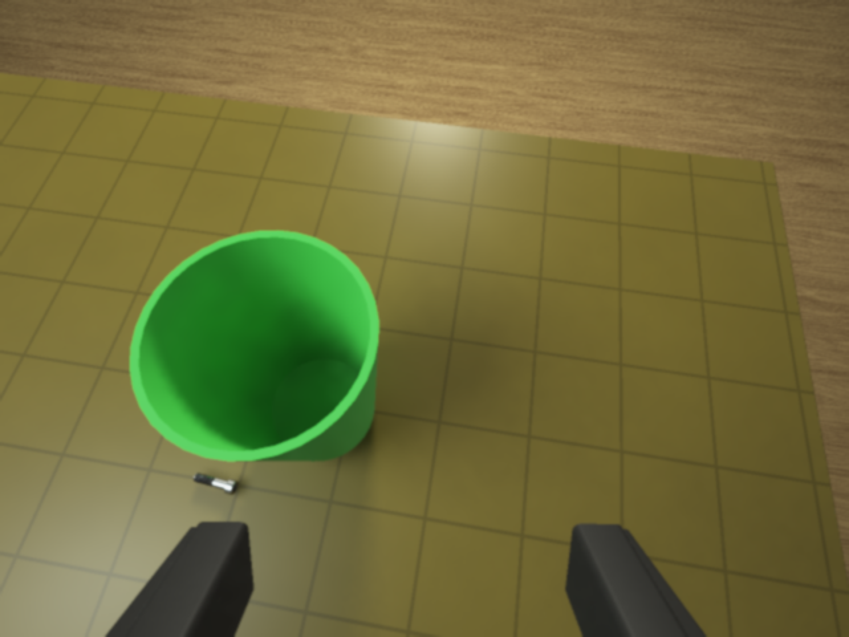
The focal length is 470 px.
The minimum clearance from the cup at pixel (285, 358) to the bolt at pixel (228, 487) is 2.7 centimetres.
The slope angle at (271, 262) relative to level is 83 degrees.
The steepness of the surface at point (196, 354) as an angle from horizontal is 83 degrees.
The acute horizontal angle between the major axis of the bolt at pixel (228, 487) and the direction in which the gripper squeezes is 14 degrees.
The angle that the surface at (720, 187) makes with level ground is 0 degrees.
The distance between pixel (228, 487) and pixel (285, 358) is 7.3 centimetres.
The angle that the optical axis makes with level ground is 66 degrees.
